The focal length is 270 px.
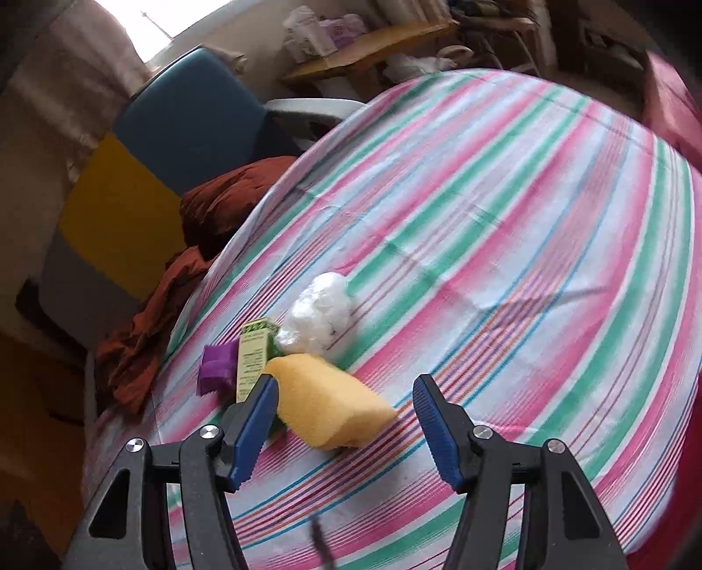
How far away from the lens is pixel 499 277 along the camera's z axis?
17.0cm

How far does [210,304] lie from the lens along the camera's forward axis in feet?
1.02

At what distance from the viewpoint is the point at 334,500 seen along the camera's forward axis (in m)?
0.16

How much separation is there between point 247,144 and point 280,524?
868 mm

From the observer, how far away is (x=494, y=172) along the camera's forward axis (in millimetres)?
204

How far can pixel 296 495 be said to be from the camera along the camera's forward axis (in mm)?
169

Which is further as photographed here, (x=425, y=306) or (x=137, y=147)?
(x=137, y=147)

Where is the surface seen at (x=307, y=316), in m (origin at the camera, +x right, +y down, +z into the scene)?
(-0.026, 0.008, 0.189)

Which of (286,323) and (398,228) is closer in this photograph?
(286,323)

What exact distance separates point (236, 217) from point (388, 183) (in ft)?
1.00

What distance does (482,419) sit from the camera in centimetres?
14.0

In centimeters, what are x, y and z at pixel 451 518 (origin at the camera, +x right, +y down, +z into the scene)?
(6.6, 13.1, 11.8)

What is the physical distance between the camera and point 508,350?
5.86 inches

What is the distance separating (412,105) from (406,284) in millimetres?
295

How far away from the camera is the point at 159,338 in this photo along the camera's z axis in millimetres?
309

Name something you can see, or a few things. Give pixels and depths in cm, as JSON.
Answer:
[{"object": "yellow sponge", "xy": [329, 399], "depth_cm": 13.5}, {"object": "green-and-cream carton", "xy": [252, 360], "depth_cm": 20.4}, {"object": "purple packet", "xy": [216, 368], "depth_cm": 22.0}]

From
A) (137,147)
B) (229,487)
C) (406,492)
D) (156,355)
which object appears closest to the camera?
(229,487)

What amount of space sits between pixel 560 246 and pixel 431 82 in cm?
34.4
